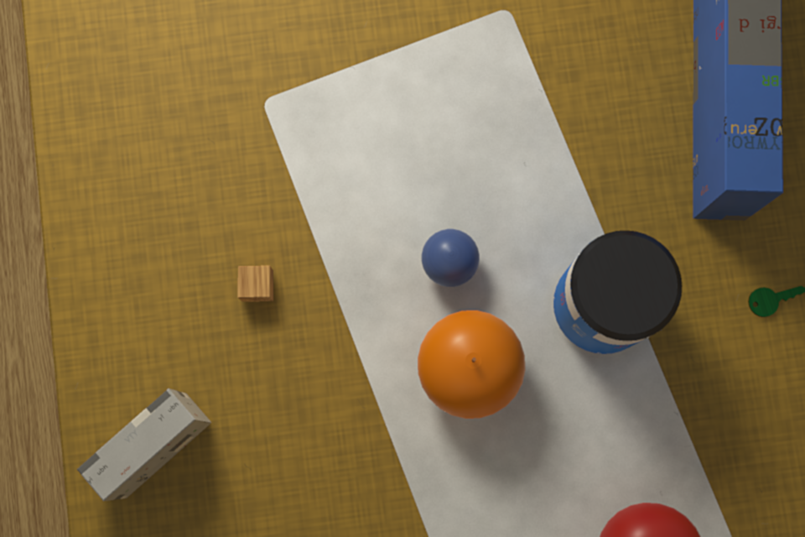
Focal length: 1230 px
The estimated depth of the ball at pixel (450,258) from the camera is 0.885 meters.
The estimated depth of the spot at (428,259) from the camera is 0.893 meters.
A straight line from the box at pixel (143,445) to the block at pixel (255,284) would be 0.143 meters long.
The direct distance between the spot at (470,49) and the ball at pixel (450,258) works out to 0.176 meters.
The direct distance between the spot at (745,31) and the key at pixel (771,299) works out to 0.202 meters.
In this image, the depth of the box at pixel (143,445) is roughly 0.841 meters.
The camera depth at the block at pixel (255,284) is 0.903 meters.
